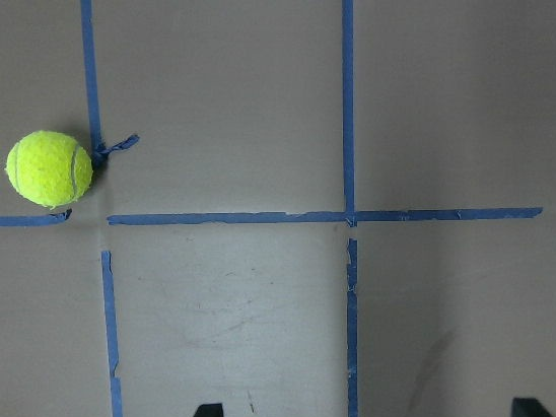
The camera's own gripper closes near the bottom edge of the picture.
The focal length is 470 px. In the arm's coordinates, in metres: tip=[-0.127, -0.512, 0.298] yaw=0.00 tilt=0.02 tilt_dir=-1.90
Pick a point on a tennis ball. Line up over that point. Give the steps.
Tennis ball: at (48, 169)
Where the gripper would land: (342, 266)
Gap right in the image ≈ -0.248 m
Gap up in the image ≈ 0.094 m
Image right, in the arm's axes = (cos(yaw), sin(yaw)) = (cos(0.00), sin(0.00)) = (1.000, 0.000)
Image up, in the arm's axes = (-sin(yaw), cos(yaw)) = (0.000, 1.000)
Move = gap right × image right + gap up × image up = -0.248 × (1.000, 0.000) + 0.094 × (0.000, 1.000) = (-0.248, 0.094) m
Target = tip + move = (-0.127, -0.512) + (-0.248, 0.094) = (-0.375, -0.418) m
Length of the move = √((-0.248)² + 0.094²) = 0.265 m
Lined up before moving (within 0.02 m)? 0.265 ≥ 0.02, so no
